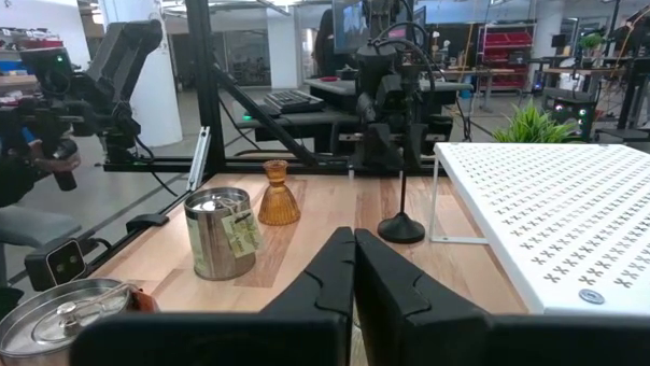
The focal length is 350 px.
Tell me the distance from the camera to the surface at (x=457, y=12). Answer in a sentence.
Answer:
It's about 382cm away.
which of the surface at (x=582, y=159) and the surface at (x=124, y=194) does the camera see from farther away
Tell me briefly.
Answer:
the surface at (x=124, y=194)
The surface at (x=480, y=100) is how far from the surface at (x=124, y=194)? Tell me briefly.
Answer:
~363cm
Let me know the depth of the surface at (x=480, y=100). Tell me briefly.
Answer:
394cm or so.
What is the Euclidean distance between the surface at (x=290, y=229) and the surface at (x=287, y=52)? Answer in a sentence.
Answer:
They're about 372cm apart.
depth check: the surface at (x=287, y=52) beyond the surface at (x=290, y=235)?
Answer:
yes
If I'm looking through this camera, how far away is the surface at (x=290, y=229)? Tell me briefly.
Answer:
Looks like 53cm.
